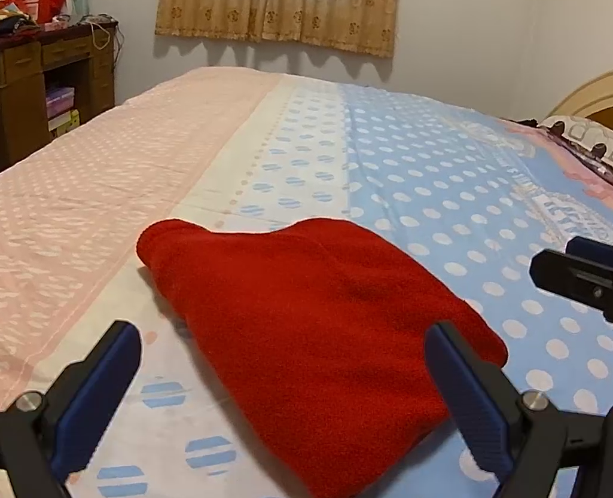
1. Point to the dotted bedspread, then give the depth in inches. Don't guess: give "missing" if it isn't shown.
[440, 185], 22.7 inches
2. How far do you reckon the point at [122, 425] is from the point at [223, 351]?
2.9 inches
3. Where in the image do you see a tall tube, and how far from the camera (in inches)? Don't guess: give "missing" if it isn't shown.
missing
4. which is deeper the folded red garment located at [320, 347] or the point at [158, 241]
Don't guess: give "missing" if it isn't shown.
the point at [158, 241]
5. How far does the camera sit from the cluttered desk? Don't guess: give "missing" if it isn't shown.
47.8 inches
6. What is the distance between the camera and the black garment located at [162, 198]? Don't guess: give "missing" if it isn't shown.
missing
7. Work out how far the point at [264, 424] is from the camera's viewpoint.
6.3 inches
